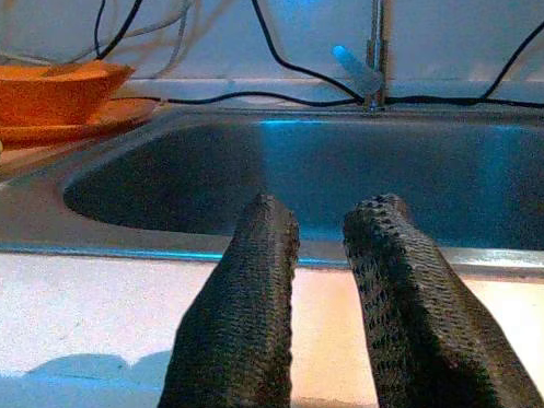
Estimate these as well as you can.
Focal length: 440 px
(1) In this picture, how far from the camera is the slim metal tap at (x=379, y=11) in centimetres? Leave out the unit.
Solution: 50.4
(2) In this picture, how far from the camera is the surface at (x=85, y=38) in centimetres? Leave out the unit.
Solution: 60.8
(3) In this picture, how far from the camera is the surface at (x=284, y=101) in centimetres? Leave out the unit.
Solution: 59.2
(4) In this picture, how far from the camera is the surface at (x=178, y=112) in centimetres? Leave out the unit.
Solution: 54.2
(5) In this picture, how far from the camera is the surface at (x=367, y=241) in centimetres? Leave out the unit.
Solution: 8.9
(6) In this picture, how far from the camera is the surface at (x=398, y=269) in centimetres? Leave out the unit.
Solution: 7.2
